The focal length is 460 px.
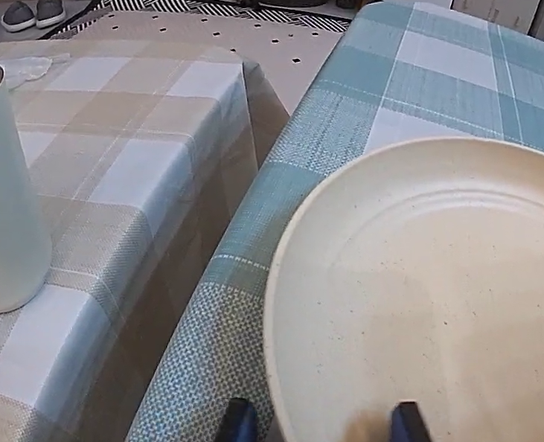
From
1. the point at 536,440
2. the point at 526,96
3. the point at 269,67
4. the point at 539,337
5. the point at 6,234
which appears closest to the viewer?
the point at 536,440

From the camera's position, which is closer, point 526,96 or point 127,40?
point 526,96

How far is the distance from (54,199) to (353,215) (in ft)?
0.761

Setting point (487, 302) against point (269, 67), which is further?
point (269, 67)

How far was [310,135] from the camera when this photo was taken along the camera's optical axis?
0.737 feet

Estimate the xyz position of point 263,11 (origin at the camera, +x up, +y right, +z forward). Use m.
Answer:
(0.764, -0.048, 1.545)

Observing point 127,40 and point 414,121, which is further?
point 127,40

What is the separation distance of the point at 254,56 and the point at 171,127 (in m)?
0.978

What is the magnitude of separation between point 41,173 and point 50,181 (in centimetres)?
1.7

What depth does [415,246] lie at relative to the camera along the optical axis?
0.563 feet

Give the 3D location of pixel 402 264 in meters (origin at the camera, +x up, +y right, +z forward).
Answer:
(-0.016, 0.048, 0.166)

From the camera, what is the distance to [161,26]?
1431mm

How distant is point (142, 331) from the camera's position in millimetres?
309

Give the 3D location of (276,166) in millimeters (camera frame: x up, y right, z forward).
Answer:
(25, 2, 205)

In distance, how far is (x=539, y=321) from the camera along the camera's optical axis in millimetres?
151

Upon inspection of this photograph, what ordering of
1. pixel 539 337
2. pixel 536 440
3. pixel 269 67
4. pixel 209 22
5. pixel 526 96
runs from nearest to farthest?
pixel 536 440 < pixel 539 337 < pixel 526 96 < pixel 269 67 < pixel 209 22

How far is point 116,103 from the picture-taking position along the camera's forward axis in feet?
1.302

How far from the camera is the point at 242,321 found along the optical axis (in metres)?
0.146

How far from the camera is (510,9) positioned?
133.3 centimetres

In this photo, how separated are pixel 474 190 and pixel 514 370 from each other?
3.31 inches

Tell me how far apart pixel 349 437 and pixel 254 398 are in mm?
30

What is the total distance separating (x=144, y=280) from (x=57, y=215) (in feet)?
0.254

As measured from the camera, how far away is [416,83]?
0.916 ft
